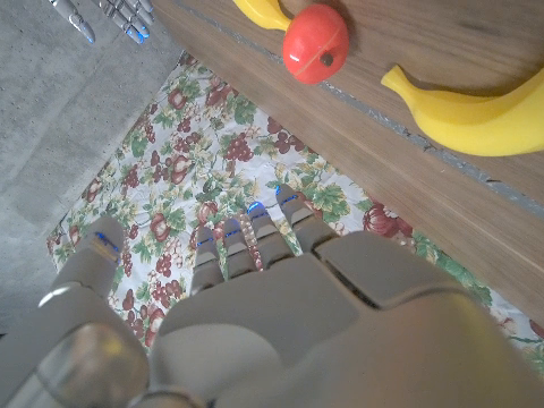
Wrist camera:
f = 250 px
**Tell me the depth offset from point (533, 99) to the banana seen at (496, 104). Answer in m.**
0.029 metres

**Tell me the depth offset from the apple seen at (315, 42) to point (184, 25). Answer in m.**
0.422 metres

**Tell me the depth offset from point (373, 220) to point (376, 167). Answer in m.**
-0.109 metres

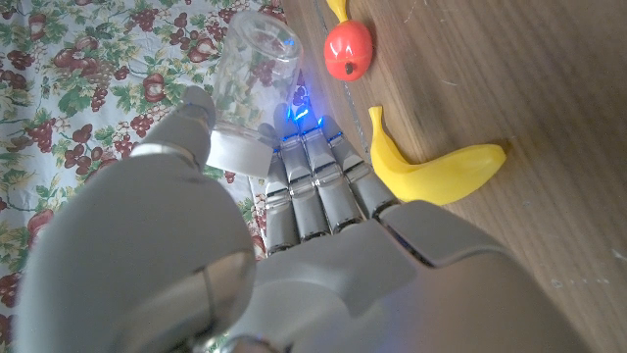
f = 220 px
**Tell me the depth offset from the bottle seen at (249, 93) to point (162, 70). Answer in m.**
0.516 metres

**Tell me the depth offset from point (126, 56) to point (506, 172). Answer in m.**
-0.506 metres

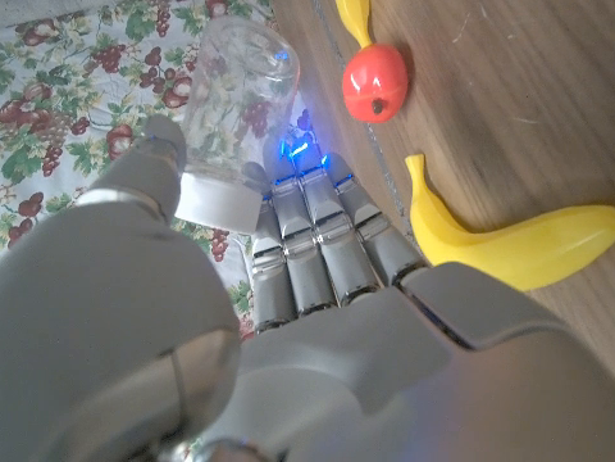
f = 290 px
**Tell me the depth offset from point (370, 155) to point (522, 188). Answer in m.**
-0.208 metres

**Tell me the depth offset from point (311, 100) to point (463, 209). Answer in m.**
-0.386 metres

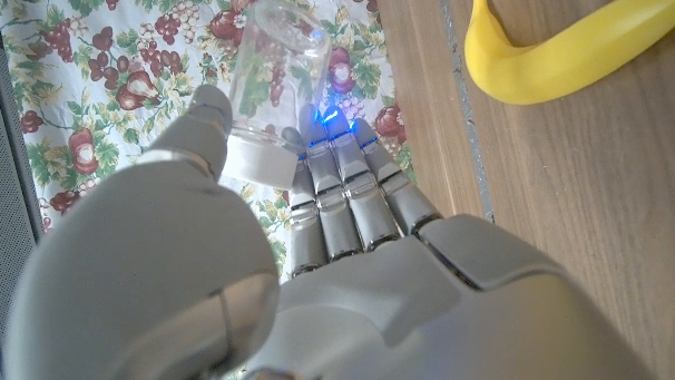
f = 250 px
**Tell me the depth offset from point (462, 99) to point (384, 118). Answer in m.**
0.255 metres

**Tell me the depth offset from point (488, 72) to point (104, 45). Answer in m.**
0.357 metres

